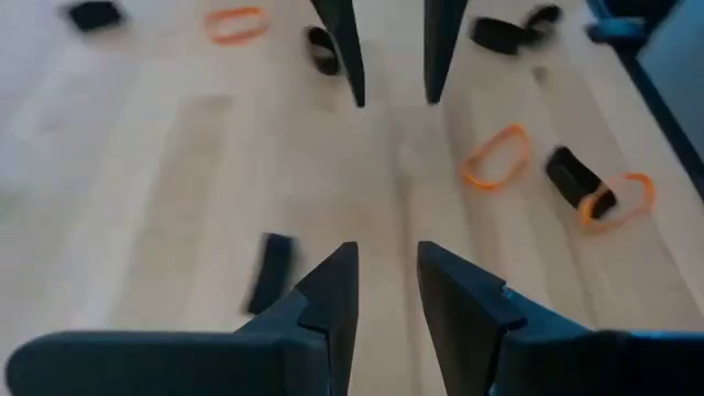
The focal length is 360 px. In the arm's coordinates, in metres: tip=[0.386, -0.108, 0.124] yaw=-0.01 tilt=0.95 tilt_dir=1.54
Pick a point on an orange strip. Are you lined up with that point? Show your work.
Orange strip: at (514, 131)
Going straight down, the gripper lands at: (366, 350)
Gap right in the picture ≈ 0.127 m
Gap up in the picture ≈ 0.172 m
Picture right, in the arm's axes = (cos(yaw), sin(yaw)) = (cos(-0.01), sin(-0.01)) = (1.000, -0.010)
Picture up, in the arm's axes = (-sin(yaw), cos(yaw)) = (0.010, 1.000)
Move = gap right × picture right + gap up × picture up = 0.127 × (1.000, -0.010) + 0.172 × (0.010, 1.000) = (0.129, 0.171) m
New position = tip + move = (0.386, -0.108) + (0.129, 0.171) = (0.515, 0.063) m
Length of the move = √(0.129² + 0.171²) = 0.214 m
Lined up (within 0.02 m)? 0.214 ≥ 0.02, so no
